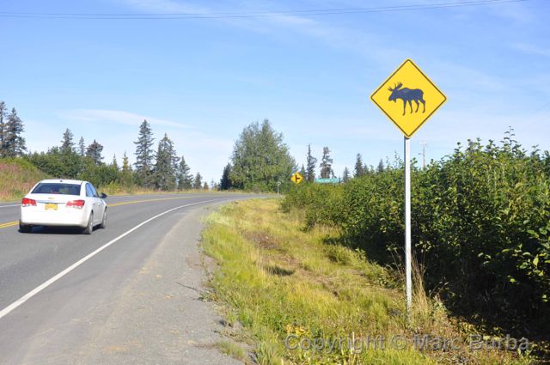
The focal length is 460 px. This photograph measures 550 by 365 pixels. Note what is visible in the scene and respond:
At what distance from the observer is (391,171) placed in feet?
42.1

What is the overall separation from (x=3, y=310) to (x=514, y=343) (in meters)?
6.50

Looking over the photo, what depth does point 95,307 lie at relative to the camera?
6.21 metres

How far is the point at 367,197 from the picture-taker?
13.5m

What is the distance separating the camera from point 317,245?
51.9 ft

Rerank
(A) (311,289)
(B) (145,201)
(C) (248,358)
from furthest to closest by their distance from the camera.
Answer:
(B) (145,201) → (A) (311,289) → (C) (248,358)

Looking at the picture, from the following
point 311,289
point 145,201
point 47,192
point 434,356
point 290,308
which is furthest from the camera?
point 145,201

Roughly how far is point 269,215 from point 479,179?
20.5 m

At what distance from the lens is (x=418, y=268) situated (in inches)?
392

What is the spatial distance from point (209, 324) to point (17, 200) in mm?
26423

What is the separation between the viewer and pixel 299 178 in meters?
37.9

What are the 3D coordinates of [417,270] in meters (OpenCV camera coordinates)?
(2.44, 1.52, 7.96)

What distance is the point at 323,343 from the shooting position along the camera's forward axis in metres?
5.22

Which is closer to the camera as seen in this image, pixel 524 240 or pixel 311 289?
pixel 524 240

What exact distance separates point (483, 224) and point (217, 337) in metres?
4.54

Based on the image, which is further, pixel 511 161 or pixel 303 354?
pixel 511 161

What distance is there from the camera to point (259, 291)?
762cm

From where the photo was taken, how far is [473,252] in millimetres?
7660

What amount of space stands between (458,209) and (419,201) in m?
1.55

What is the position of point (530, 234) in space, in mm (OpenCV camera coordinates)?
(3101, 625, 5617)

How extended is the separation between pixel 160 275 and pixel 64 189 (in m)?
6.76

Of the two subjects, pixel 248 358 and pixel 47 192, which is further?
pixel 47 192

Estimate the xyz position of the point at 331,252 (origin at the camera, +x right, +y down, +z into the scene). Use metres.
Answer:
(1.68, 2.08, 13.85)
